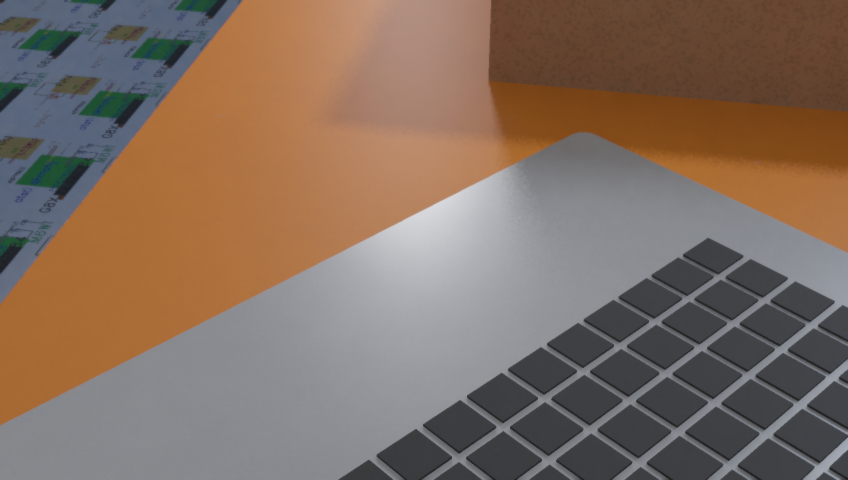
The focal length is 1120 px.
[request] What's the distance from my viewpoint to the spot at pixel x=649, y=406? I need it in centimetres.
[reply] 35.1 centimetres.
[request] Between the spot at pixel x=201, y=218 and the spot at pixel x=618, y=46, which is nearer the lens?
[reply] The spot at pixel x=201, y=218.
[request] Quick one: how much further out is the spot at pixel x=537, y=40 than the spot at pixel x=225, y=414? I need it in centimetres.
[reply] 19.8 centimetres.
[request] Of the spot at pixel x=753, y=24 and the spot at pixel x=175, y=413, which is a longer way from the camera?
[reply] The spot at pixel x=753, y=24.
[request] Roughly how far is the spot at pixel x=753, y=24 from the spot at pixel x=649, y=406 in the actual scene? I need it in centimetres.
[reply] 24.5 centimetres.
